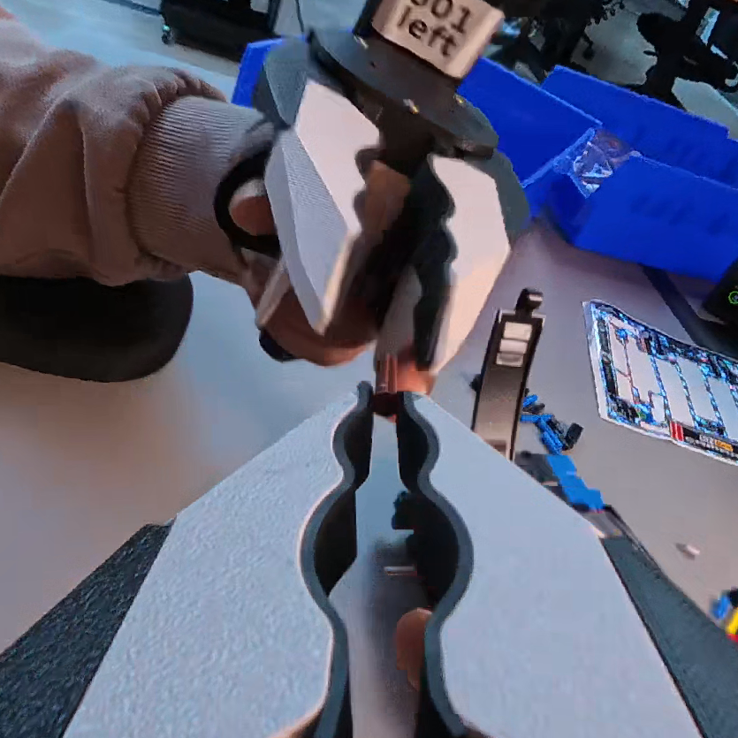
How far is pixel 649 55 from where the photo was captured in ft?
16.099

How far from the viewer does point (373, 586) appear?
13.00 inches

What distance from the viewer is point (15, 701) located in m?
0.069

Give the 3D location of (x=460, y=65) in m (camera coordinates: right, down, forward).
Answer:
(0.035, -0.110, 0.282)

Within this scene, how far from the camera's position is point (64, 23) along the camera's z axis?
2.524 meters

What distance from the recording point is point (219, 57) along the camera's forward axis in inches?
110.68

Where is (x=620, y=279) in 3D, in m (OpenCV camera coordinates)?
(0.246, -0.081, 0.705)

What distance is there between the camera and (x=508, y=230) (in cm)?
22.3

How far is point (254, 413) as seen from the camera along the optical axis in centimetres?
39.8

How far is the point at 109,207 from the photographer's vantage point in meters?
0.333

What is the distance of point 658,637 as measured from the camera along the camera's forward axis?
75 mm

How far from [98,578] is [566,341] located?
0.526 meters

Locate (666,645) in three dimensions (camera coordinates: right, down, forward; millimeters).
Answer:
(33, 31, 74)
